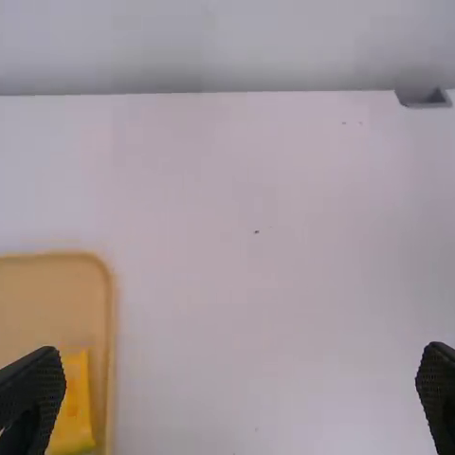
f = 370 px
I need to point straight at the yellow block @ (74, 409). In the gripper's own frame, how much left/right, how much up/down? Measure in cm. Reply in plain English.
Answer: You'd move 10.3 cm left and 12.5 cm down.
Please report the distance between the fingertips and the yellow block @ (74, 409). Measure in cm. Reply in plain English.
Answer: That's about 18.2 cm.
